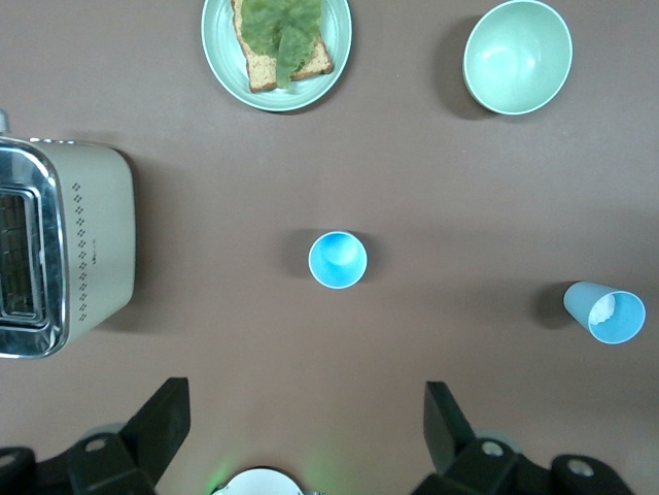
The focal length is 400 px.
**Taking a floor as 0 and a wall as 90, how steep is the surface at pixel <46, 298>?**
5°

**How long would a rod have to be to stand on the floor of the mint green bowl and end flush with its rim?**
3.4 centimetres

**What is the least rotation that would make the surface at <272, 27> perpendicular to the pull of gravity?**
1°

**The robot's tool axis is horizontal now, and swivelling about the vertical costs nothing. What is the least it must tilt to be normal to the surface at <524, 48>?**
73°

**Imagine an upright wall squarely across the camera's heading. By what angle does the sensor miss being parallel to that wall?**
78°

